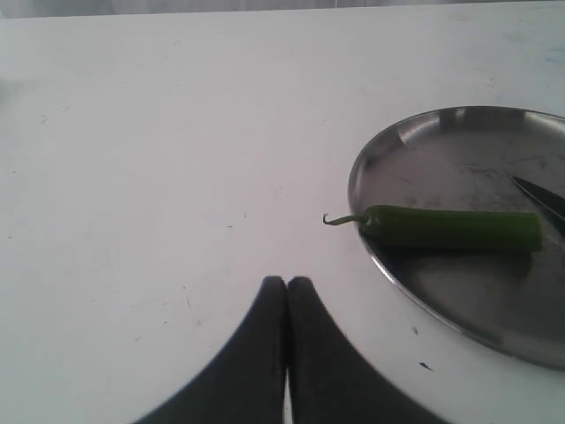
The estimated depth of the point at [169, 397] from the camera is 21.8 cm.
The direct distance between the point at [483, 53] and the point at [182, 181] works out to 41.8 cm.
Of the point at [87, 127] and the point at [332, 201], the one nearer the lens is the point at [332, 201].
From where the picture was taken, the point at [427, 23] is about 63.4 cm away.
